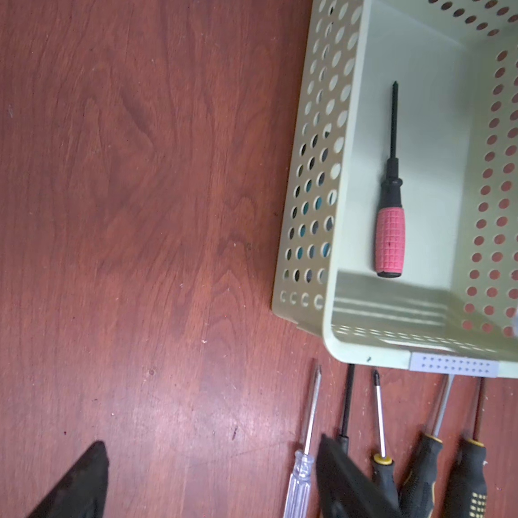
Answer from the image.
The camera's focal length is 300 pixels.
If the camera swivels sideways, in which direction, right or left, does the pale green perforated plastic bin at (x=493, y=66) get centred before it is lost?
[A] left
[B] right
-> [B]
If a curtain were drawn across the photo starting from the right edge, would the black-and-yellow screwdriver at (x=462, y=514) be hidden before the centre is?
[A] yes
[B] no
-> [A]
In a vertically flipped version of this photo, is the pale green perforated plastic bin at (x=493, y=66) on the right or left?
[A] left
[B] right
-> [B]
